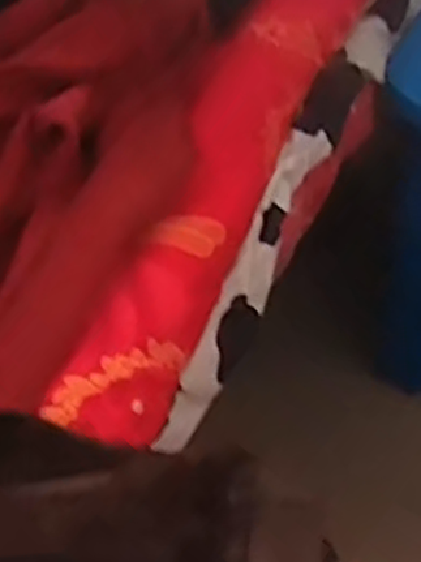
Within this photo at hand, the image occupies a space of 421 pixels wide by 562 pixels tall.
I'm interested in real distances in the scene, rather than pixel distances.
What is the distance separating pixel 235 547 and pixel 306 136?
49.3cm

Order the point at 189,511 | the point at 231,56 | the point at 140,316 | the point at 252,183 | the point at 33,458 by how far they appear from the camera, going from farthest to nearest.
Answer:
the point at 231,56 → the point at 252,183 → the point at 140,316 → the point at 33,458 → the point at 189,511

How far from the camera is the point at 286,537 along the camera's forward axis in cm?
47.3

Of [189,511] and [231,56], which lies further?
[231,56]

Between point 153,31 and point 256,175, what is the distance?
0.144 m

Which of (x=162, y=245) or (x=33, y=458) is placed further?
(x=162, y=245)

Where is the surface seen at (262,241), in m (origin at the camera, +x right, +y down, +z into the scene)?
(0.044, -0.031, 0.777)

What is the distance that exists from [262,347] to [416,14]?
544mm

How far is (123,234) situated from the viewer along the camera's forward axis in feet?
2.302

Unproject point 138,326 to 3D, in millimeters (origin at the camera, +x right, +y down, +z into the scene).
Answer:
(-50, 33, 650)

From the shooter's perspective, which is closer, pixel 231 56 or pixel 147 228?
pixel 147 228

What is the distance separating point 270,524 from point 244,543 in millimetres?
22

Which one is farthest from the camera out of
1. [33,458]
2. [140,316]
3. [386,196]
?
[386,196]

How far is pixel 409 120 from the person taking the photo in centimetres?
105.3

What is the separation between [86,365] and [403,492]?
938mm

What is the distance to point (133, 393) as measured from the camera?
61.6cm

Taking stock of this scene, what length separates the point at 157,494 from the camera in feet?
1.571

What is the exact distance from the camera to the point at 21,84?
2.395 ft

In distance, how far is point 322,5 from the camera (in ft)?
3.077

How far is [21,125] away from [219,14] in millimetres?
272

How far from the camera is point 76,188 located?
705 mm

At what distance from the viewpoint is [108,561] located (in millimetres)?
434

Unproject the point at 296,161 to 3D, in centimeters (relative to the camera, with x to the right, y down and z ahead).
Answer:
(7.8, -10.6, 85.6)
